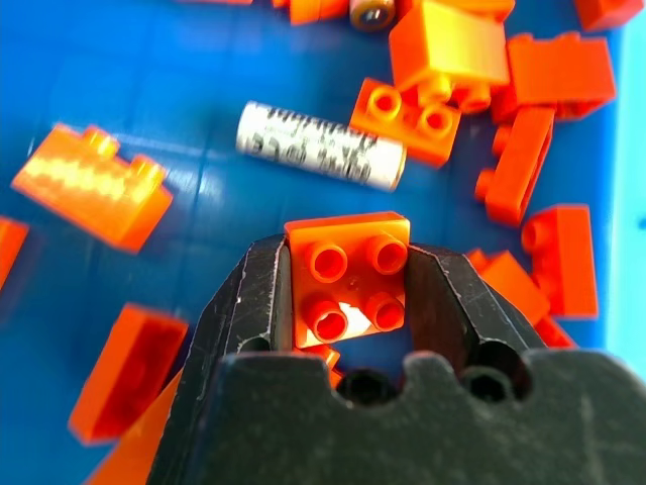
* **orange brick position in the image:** (347, 275)
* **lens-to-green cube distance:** No green cube in this image
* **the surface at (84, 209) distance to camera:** 9.7 cm
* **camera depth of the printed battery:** 10.6 cm
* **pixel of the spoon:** Not in view
